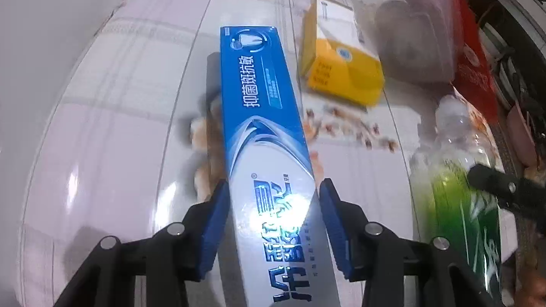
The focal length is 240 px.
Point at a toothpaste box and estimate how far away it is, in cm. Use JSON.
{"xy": [265, 147], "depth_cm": 12.3}
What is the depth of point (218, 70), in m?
0.185
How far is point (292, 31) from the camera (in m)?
0.247
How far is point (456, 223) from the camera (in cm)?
12.5
